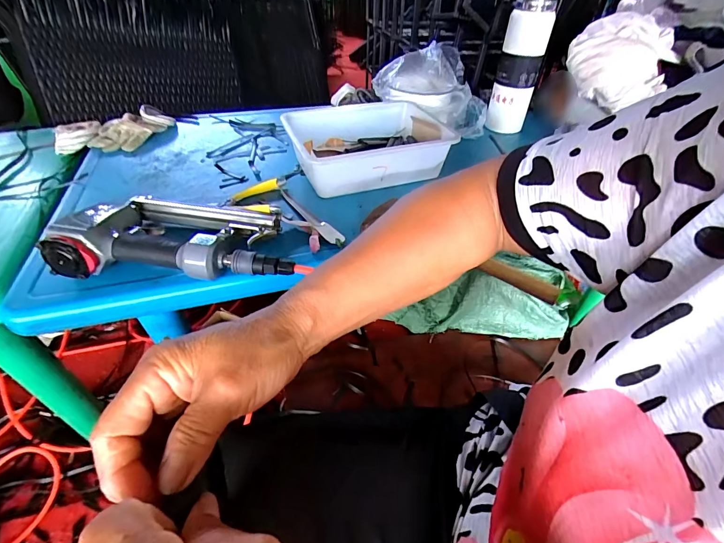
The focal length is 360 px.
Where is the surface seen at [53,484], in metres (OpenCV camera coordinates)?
(-0.604, 0.417, 0.714)

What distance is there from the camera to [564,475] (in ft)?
0.604

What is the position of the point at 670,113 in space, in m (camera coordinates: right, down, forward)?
(0.154, -0.079, 0.181)

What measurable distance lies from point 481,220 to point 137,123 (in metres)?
0.794

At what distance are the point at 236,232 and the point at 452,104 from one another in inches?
21.05

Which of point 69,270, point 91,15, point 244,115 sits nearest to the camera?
point 69,270

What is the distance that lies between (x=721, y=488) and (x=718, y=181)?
0.411ft

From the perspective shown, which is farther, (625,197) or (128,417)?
(625,197)

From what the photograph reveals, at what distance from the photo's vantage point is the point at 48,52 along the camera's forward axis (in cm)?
111.4

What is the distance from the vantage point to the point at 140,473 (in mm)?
167

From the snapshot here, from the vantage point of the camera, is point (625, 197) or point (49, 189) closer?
point (625, 197)

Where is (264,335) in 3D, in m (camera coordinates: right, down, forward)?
(-0.052, 0.034, 0.193)

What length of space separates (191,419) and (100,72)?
149.7 cm

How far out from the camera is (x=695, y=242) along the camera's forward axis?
164mm

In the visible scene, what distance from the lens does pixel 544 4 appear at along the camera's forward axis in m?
0.669

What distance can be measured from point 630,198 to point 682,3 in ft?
3.103

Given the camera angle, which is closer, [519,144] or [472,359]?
[519,144]

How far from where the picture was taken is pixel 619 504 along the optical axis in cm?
15.9

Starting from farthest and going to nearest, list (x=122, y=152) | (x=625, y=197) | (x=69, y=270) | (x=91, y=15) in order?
(x=91, y=15) → (x=122, y=152) → (x=69, y=270) → (x=625, y=197)

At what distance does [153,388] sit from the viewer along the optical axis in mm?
173

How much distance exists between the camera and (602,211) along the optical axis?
0.203 m

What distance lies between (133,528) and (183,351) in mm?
75

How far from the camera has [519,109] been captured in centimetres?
80.0
